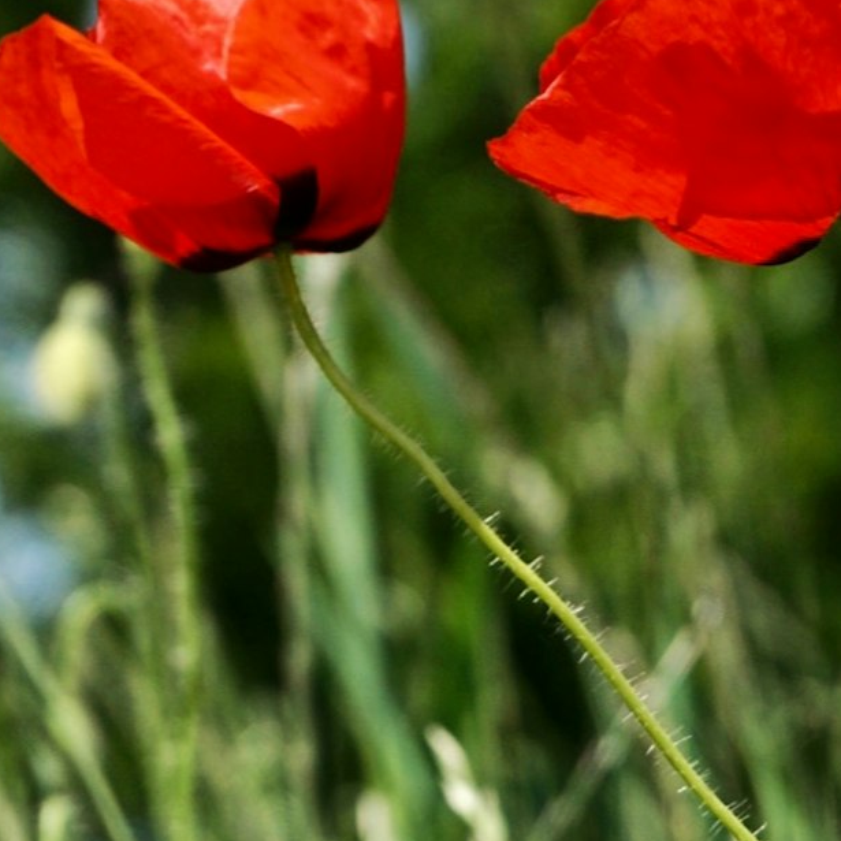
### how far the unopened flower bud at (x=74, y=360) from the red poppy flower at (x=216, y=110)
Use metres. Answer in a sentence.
The Euclidean distance from the unopened flower bud at (x=74, y=360) to the red poppy flower at (x=216, y=110) measures 0.219 metres.

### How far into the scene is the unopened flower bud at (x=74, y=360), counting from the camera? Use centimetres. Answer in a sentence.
The distance between the lens and the unopened flower bud at (x=74, y=360) is 63.5 centimetres.

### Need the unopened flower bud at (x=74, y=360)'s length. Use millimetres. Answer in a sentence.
In real life, the unopened flower bud at (x=74, y=360) is about 26 millimetres long.

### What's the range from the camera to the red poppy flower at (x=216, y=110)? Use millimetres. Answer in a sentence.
Relative to the camera, the red poppy flower at (x=216, y=110) sits at a depth of 420 millimetres.

